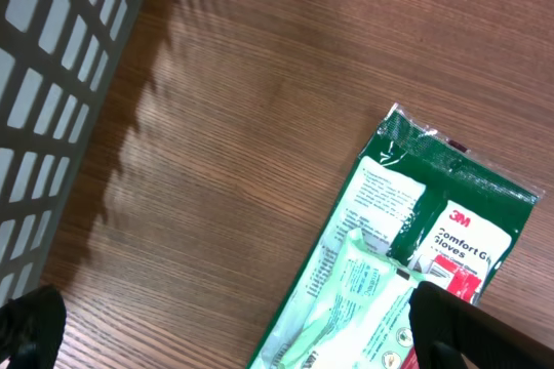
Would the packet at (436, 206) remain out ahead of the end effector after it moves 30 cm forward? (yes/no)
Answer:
no
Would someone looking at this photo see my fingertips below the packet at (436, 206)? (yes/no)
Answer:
yes
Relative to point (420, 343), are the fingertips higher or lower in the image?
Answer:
higher
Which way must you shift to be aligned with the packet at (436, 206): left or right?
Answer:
right
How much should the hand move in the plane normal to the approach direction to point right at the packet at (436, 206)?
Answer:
right by 15.2 cm, down by 5.3 cm
